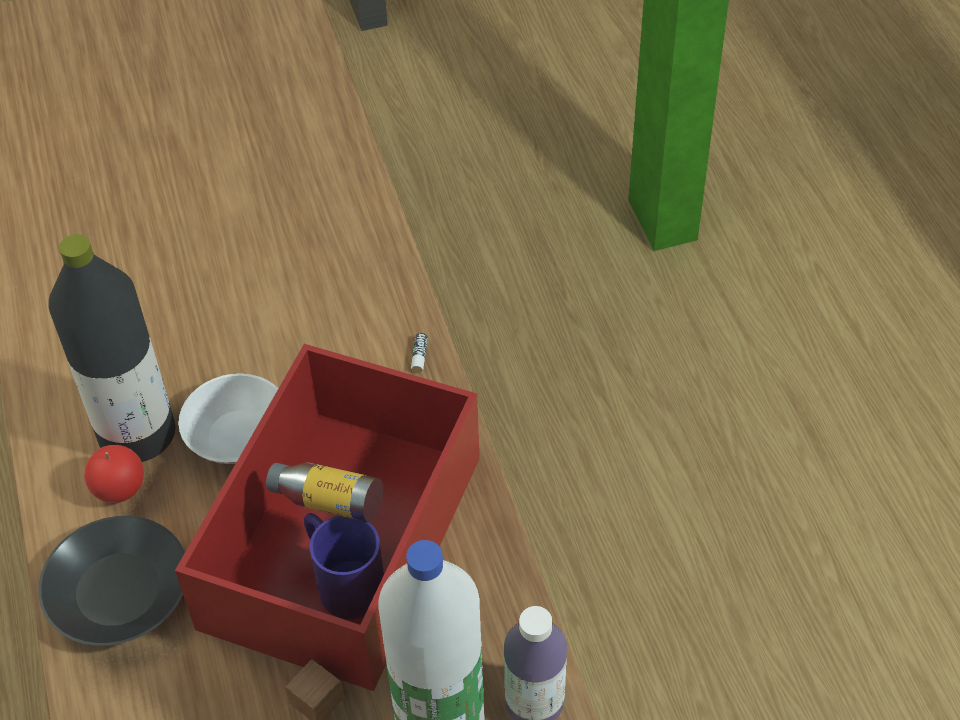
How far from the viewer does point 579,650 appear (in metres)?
2.42

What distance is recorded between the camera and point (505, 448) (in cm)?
266.5

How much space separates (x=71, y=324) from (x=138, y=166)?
0.52 m

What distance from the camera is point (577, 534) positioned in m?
2.56

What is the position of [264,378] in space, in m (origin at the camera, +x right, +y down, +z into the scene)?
(-0.250, 0.021, 1.808)

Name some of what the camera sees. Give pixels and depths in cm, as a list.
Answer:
- bowl [224,415]: 177.1 cm
- plate [111,580]: 164.0 cm

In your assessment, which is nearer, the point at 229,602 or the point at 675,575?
the point at 229,602

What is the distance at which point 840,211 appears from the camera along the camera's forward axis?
2.99m

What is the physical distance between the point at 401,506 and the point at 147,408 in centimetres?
29.3

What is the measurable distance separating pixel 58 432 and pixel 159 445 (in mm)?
125

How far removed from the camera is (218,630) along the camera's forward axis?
1585mm

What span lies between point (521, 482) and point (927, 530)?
2.195ft

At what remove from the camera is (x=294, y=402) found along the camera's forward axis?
5.527 ft

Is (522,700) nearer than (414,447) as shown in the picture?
Yes

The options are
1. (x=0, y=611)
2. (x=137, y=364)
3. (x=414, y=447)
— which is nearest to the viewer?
(x=137, y=364)

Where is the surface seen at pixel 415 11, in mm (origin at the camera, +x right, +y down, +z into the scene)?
(-140, -756, 3385)

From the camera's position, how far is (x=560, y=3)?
11.126 ft

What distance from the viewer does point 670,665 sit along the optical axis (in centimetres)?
240.6
